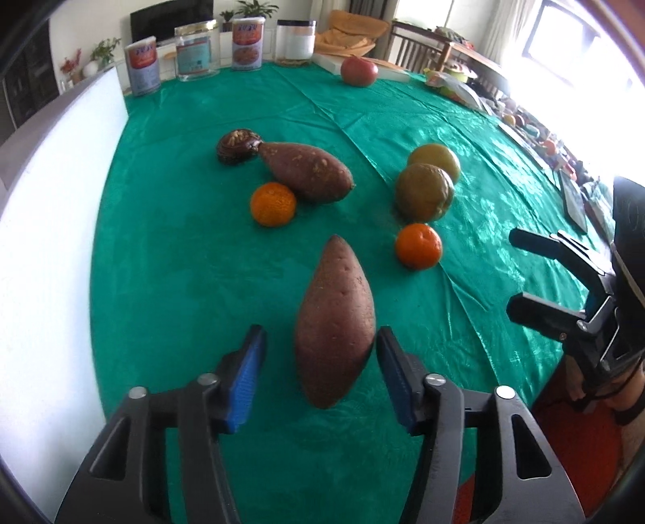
- Does pixel column 293, row 238 or pixel column 361, row 102 sit farther from the camera?
= pixel column 361, row 102
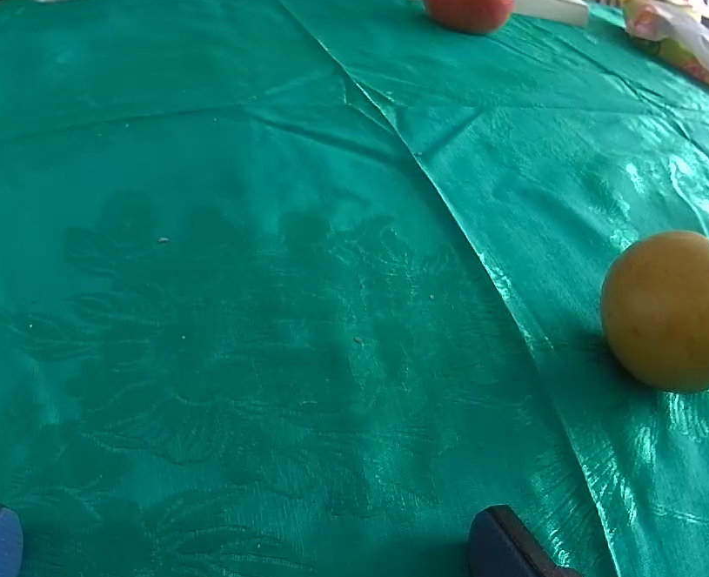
- Does pixel column 34, row 111 or pixel column 515, row 15 sit farther from the camera?
= pixel column 515, row 15
